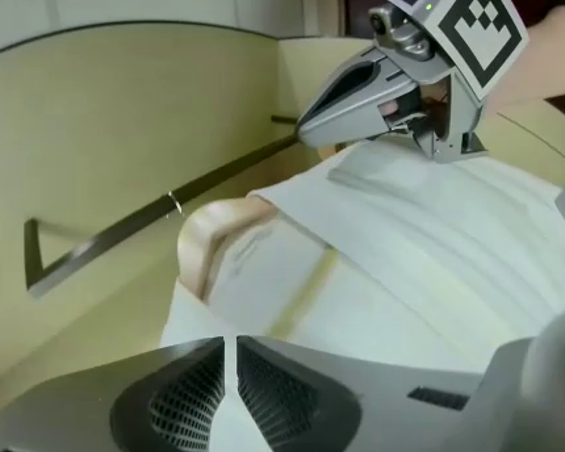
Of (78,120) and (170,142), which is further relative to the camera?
(170,142)

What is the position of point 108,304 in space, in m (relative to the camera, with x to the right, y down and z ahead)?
(-0.438, 0.204, 0.362)

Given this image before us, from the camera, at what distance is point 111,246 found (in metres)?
0.181

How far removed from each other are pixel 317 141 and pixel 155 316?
0.475 metres

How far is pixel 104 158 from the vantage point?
0.265 m

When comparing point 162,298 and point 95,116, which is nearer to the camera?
point 95,116

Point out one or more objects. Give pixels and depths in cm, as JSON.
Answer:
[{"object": "rail", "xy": [105, 246], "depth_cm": 17.8}]

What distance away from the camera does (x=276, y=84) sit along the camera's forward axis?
0.585m

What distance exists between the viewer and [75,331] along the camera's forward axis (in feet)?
0.916

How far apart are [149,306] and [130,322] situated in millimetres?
60

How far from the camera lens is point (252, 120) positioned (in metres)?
0.568

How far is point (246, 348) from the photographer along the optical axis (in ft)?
0.296

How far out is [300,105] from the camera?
64.3 centimetres

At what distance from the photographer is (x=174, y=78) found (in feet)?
1.039

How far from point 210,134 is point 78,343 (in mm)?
626

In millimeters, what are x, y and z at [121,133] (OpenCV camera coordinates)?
(-288, -183, 276)

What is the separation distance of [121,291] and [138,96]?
18.39 inches

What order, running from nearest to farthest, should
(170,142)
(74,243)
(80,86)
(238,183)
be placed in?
1. (80,86)
2. (74,243)
3. (170,142)
4. (238,183)
